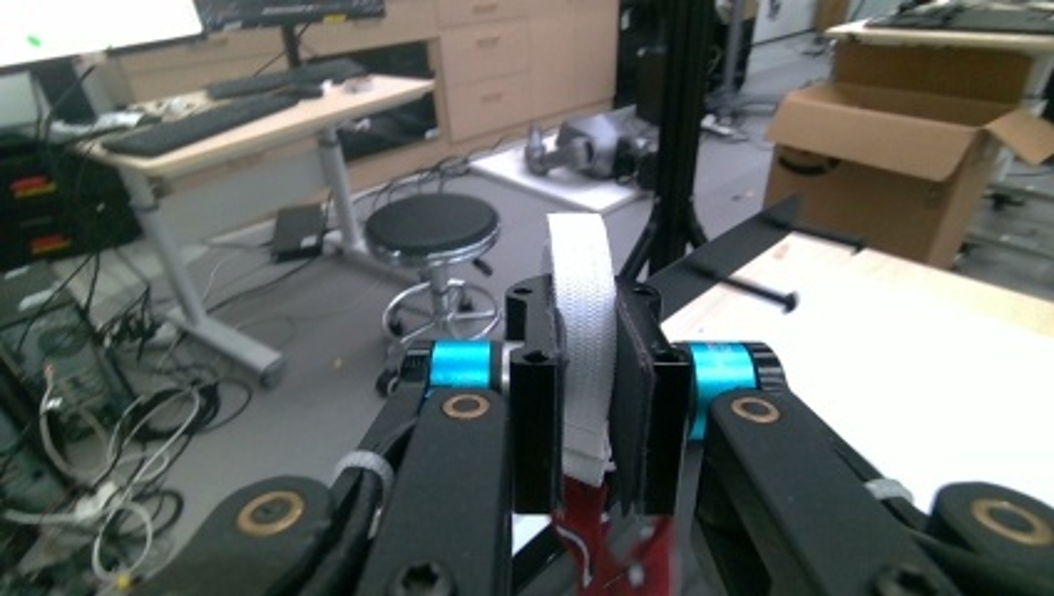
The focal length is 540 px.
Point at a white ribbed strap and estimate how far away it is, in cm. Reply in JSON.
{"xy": [580, 254], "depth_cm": 10.4}
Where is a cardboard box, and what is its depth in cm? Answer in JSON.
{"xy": [883, 155], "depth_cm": 146.1}
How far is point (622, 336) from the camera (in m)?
0.092
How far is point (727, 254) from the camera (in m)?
0.247
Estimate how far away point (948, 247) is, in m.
1.586
